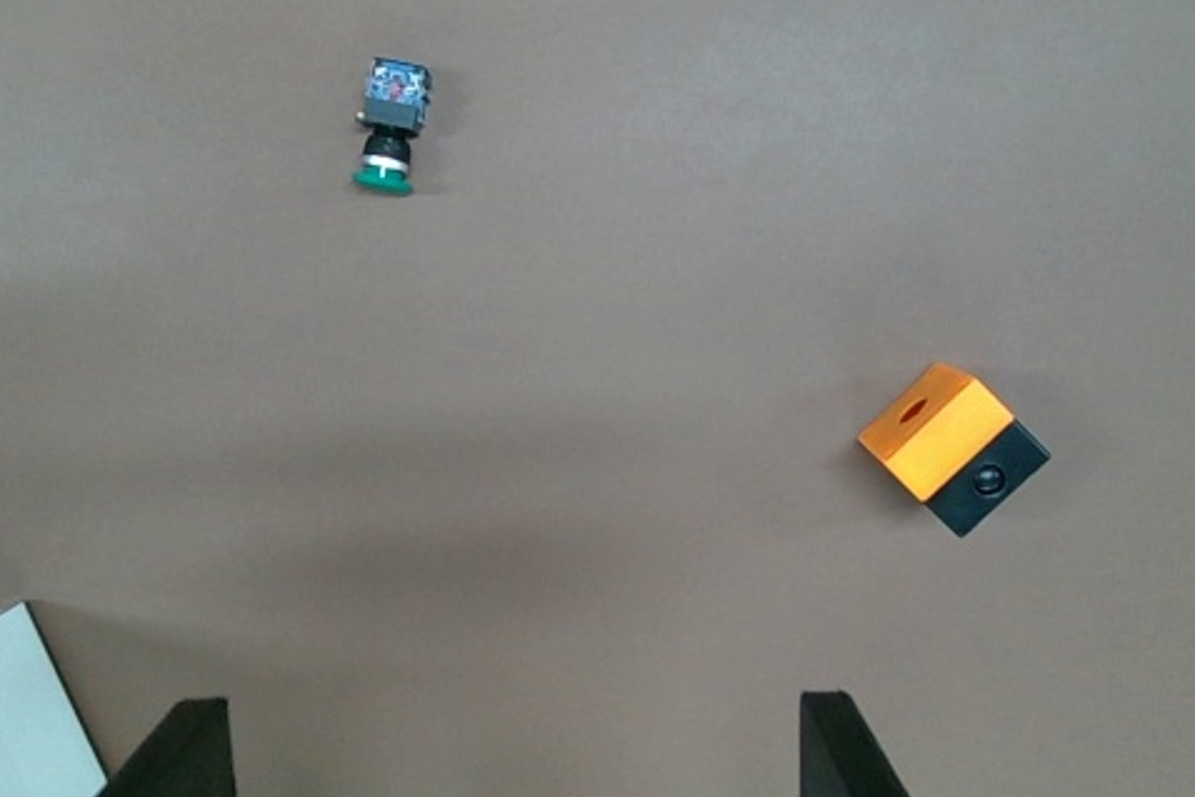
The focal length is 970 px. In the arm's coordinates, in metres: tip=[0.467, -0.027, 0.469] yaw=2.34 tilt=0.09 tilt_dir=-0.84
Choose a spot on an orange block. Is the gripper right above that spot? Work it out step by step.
Orange block: pixel (951, 415)
Where the gripper would land: (620, 367)
Gap right in the image ≈ 0.191 m
Gap up in the image ≈ -0.020 m
Image right, in the arm's axes = (cos(yaw), sin(yaw)) = (cos(2.34), sin(2.34)) = (-0.696, 0.718)
Image up, in the arm's axes = (-sin(yaw), cos(yaw)) = (-0.718, -0.696)
Move = gap right × image right + gap up × image up = 0.191 × (-0.696, 0.718) + (-0.020) × (-0.718, -0.696) = (-0.119, 0.151) m
Goal = tip + move = (0.467, -0.027) + (-0.119, 0.151) = (0.348, 0.124) m
Length of the move = √((-0.119)² + 0.151²) = 0.192 m
Lined up (within 0.02 m)? 0.192 ≥ 0.02, so no
